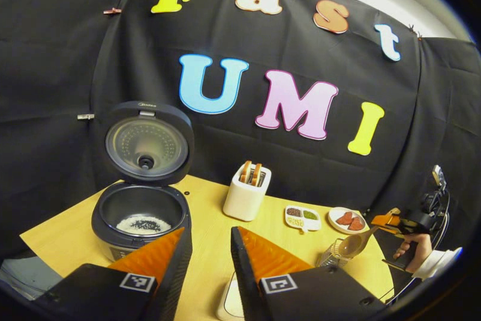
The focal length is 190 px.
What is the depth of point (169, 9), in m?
0.808
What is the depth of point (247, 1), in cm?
73.7
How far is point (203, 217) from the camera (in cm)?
62.3
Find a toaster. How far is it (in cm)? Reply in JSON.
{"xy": [247, 192], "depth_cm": 61.0}
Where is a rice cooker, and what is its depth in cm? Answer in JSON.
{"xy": [141, 204], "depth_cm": 48.1}
